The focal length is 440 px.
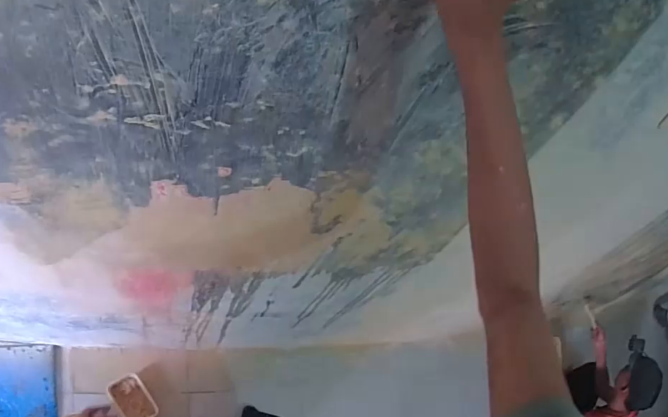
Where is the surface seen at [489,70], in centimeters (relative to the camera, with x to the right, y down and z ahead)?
(12.5, -10.3, 31.3)

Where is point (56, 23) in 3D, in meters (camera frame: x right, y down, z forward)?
(-0.229, -0.169, 0.302)

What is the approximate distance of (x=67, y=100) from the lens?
1.252ft

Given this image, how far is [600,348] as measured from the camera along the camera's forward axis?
1550 mm

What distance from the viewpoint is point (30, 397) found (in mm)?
1099

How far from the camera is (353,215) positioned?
2.332 feet

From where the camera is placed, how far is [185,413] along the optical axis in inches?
50.60

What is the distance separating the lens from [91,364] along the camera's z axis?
124.7 centimetres

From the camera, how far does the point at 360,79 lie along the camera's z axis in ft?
1.49

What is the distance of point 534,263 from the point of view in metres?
0.37

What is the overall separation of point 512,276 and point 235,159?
1.153 ft

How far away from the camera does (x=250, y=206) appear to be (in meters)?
0.64

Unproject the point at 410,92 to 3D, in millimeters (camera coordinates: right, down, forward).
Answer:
(91, -129, 485)

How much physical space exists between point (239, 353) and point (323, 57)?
126.0 cm
